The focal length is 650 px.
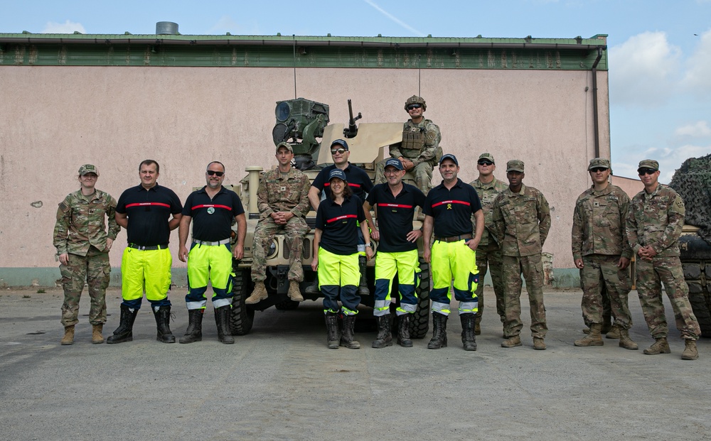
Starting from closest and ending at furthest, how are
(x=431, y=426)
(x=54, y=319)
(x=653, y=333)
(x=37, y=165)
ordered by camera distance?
(x=431, y=426) → (x=653, y=333) → (x=54, y=319) → (x=37, y=165)

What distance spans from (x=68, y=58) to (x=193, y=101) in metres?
3.37

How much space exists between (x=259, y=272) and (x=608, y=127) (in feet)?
41.0

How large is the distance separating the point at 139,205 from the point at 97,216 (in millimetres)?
505

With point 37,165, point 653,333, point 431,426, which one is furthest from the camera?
point 37,165

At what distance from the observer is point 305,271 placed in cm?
720

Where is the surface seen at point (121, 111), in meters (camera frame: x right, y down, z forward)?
(-5.81, -2.72, 16.25)

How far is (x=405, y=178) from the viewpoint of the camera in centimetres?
812

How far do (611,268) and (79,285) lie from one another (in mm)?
5742

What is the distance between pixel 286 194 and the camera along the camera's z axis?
7328 mm

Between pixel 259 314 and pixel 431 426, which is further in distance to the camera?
pixel 259 314

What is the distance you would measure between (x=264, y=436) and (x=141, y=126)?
1388cm

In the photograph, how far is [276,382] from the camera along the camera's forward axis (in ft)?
16.9

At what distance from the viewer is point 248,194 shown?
8.66m

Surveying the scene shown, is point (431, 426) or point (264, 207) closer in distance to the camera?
point (431, 426)

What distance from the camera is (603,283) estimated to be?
23.8ft

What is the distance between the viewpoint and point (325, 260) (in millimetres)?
6766

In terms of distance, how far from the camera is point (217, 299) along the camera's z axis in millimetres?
7082

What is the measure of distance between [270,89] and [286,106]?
7040 millimetres

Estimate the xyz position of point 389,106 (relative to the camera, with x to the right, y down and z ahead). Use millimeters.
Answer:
(848, -2874, 16406)

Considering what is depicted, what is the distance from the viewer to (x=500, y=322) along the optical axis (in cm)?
931

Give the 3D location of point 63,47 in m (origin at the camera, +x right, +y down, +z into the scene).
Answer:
(-7.36, -4.37, 16.47)

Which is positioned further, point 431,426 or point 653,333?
point 653,333
